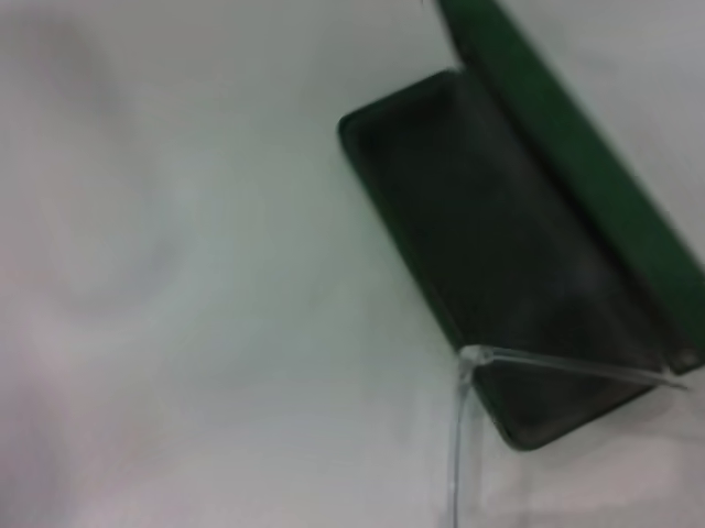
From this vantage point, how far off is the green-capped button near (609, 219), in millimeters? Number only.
Not in the image.

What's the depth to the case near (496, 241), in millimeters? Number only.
296

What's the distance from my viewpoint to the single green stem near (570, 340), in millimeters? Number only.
No single green stem visible.

